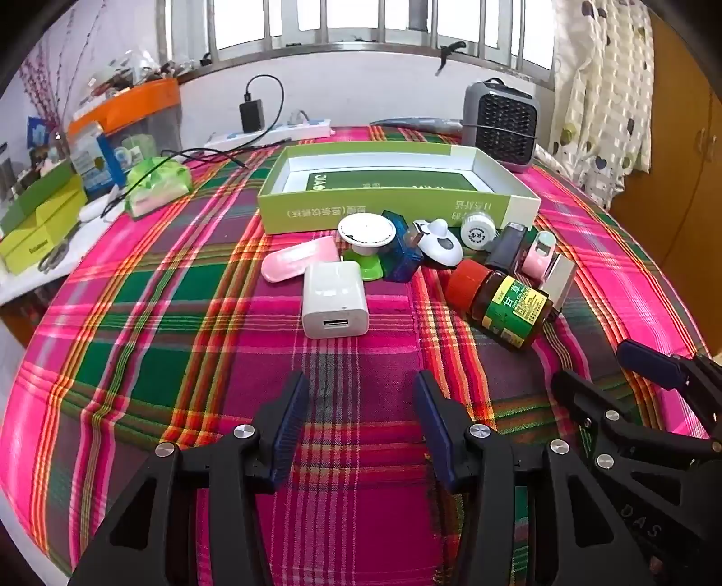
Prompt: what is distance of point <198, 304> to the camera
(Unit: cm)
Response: Approx. 16.2 cm.

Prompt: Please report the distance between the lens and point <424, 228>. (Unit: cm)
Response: Approx. 17.6 cm.

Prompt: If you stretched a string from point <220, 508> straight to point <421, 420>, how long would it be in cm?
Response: Approx. 8.1 cm.

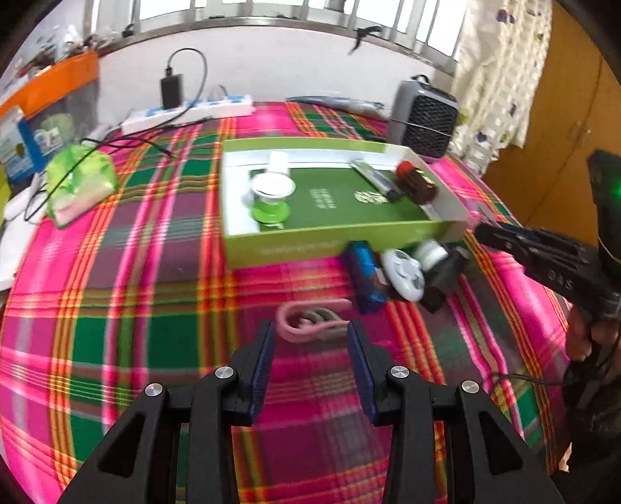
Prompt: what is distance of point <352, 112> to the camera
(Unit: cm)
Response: Approx. 46.5 cm.

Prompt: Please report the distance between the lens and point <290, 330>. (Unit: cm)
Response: Approx. 13.8 cm.

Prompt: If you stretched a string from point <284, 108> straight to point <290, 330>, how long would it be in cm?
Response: Approx. 45.9 cm.

